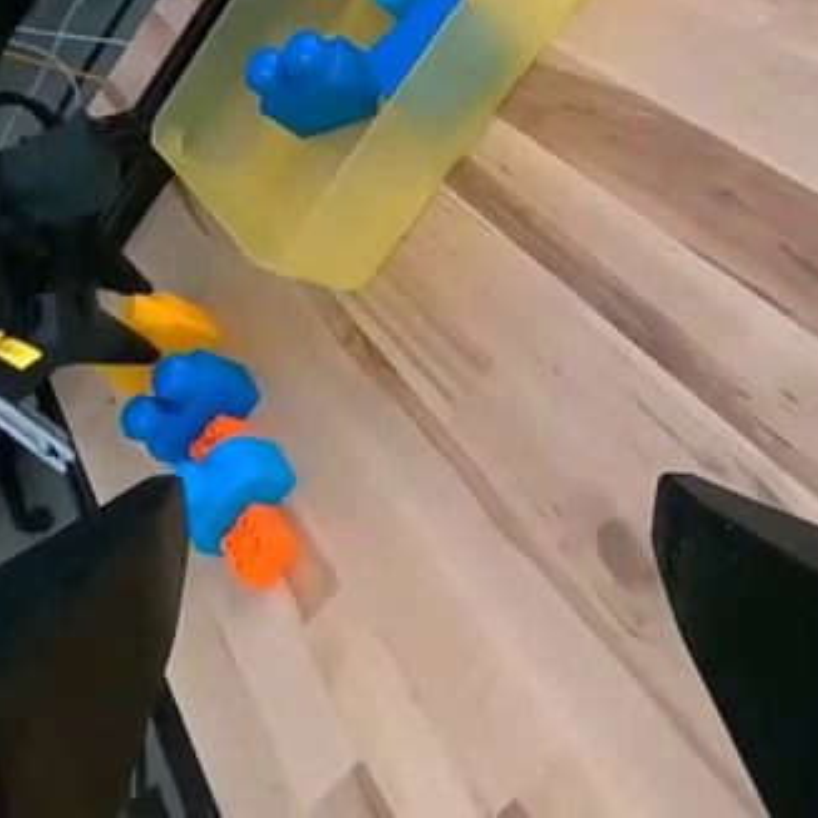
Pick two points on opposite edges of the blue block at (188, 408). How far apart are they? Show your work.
True size: about 7.1 cm
Endpoints: (151, 455), (228, 359)
Apparent size = sqrt((228 - 151)^2 + (455 - 359)^2) = 123 px
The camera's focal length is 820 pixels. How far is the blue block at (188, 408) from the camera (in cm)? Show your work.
Distance from the camera = focal length * true size / apparent size = 820 * 7.1 / 123 = 47.3 cm
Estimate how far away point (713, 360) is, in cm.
32.3
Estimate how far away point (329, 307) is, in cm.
47.4
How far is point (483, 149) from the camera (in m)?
0.432
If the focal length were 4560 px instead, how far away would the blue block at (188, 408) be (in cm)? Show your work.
Distance from the camera = focal length * true size / apparent size = 4560 * 7.1 / 123 = 263.2 cm
